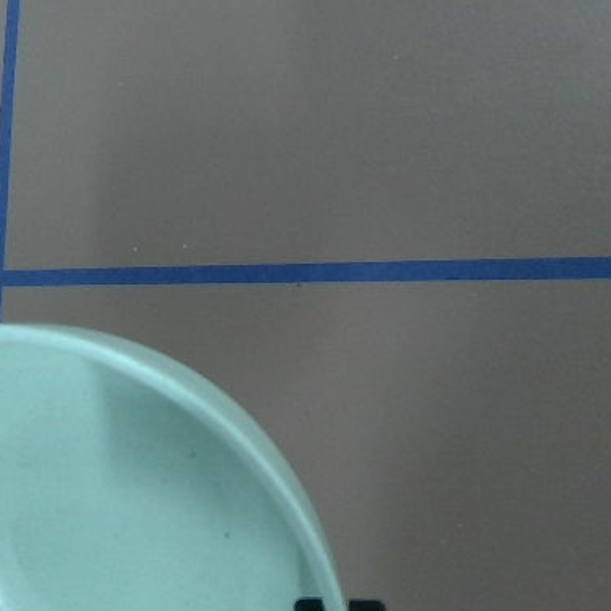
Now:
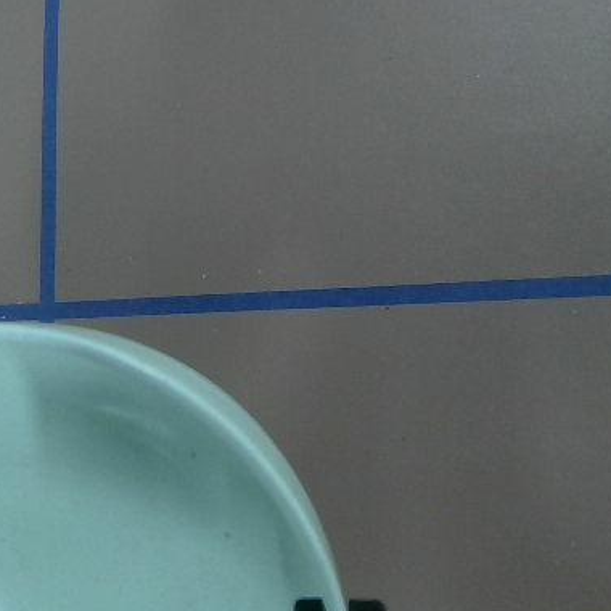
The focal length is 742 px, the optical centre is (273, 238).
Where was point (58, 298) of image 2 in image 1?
[7, 266]
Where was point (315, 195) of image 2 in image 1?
[240, 174]
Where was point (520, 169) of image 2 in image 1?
[431, 152]
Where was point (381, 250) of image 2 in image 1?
[297, 228]
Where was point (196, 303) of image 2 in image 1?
[127, 274]
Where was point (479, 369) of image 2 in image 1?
[381, 347]
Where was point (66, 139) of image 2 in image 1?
[21, 116]
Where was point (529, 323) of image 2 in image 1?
[430, 305]
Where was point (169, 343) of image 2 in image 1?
[101, 312]
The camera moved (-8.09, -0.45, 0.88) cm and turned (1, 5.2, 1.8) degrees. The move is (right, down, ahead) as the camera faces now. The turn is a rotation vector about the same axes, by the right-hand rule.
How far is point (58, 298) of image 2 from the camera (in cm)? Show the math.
Same point in image 1: (7, 266)
Lens distortion: small
With the camera's turn undone = (7, 266) rotated by (-1, -5.2, -1.8) degrees = (-71, 290)
Shift in x = -71 - 58 = -129 px
Pixels from centre = -71 - 273 = -344 px
Depth = (focal length * move right - pixels from centre * move ahead) / shift = (742 * (-8.09) - (-344) * 0.88) / (-129) = (-6002.78 - (-302.72)) / (-129) = -5700.06 / (-129) = 44.2 cm
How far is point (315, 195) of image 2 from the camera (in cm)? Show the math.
Same point in image 1: (240, 174)
Lens distortion: small
With the camera's turn undone = (240, 174) rotated by (-1, -5.2, -1.8) degrees = (170, 189)
Shift in x = 170 - 315 = -145 px
Pixels from centre = 170 - 273 = -103 px
Depth = (focal length * move right - pixels from centre * move ahead) / shift = (742 * (-8.09) - (-103) * 0.88) / (-145) = (-6002.78 - (-90.64)) / (-145) = -5912.14 / (-145) = 40.8 cm
